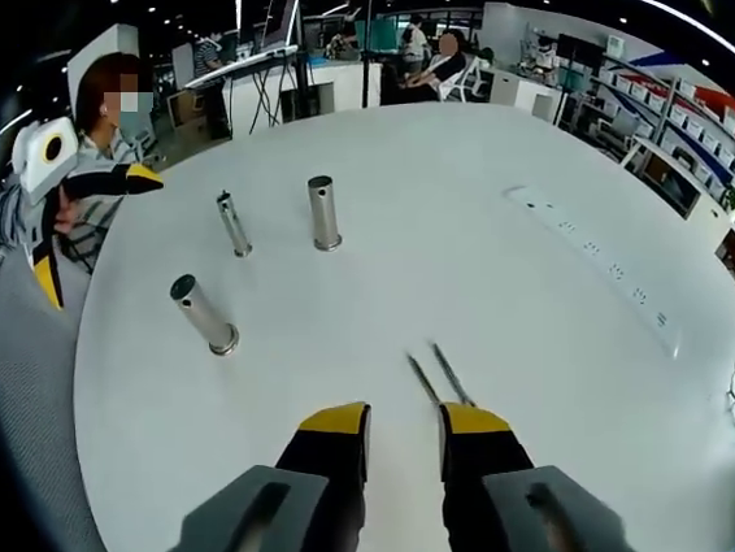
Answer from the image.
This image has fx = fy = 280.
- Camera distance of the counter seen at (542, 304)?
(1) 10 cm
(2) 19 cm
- (2)
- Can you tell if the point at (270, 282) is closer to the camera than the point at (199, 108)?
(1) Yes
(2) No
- (1)
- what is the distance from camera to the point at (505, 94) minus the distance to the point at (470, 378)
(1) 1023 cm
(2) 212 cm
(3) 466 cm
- (2)
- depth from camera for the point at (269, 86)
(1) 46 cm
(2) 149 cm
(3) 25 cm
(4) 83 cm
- (2)
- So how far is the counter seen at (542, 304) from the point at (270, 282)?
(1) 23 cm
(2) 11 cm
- (1)
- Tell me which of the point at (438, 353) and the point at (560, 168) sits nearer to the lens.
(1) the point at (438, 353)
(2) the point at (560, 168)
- (1)
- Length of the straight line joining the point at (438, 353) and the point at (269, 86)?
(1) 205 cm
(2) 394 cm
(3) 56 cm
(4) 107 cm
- (1)
